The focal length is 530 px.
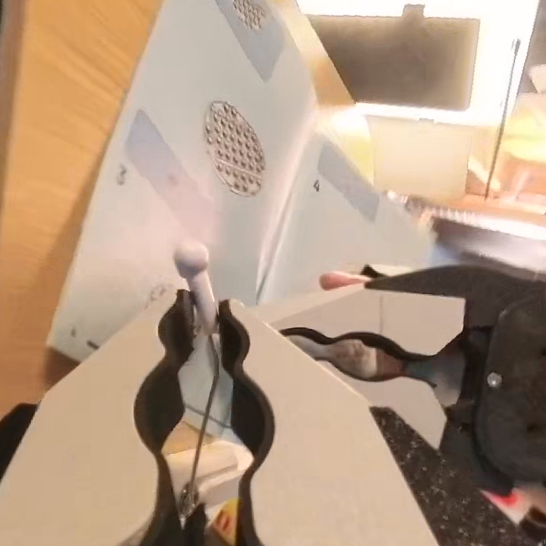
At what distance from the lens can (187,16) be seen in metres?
0.19

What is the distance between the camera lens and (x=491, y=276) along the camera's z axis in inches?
9.11

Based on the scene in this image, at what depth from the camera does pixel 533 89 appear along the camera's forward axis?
3599mm

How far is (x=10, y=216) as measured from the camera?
0.14 meters

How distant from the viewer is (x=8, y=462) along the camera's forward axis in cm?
7.5

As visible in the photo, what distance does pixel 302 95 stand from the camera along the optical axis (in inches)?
10.31

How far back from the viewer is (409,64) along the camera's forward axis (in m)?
0.41

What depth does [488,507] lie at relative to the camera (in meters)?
0.08

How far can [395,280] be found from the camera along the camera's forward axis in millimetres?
227
